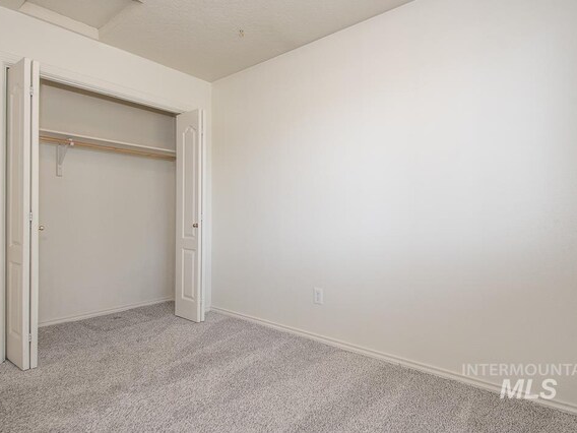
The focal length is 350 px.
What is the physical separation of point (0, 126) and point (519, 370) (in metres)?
3.81

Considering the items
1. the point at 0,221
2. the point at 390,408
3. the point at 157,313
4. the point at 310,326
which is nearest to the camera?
the point at 390,408

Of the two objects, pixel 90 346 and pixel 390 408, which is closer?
pixel 390 408

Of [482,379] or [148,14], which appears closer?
[482,379]

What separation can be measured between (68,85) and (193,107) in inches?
47.2

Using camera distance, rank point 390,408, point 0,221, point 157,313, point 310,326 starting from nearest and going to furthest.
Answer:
point 390,408, point 0,221, point 310,326, point 157,313

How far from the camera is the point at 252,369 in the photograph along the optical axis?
2423 millimetres

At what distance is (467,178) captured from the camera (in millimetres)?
2293

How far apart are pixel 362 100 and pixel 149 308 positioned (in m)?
3.15

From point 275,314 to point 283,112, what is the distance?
192cm

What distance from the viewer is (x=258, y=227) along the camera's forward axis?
3.49 meters

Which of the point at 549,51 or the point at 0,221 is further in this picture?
the point at 0,221

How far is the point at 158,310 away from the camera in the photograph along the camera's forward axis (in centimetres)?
387

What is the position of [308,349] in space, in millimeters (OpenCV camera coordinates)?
(157, 1067, 2821)

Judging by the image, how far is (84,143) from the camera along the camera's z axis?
136 inches

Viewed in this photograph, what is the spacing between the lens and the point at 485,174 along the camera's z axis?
7.31 feet

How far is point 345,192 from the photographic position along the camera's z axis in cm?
286

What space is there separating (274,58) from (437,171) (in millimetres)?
1925

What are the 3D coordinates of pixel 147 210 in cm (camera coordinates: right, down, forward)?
(-169, -7, 414)

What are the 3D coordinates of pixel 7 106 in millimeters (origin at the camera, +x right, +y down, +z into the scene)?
(-2072, -813, 2509)

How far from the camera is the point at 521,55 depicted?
2115mm

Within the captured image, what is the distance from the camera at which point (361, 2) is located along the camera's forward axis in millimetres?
2516

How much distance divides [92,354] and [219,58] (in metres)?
2.83
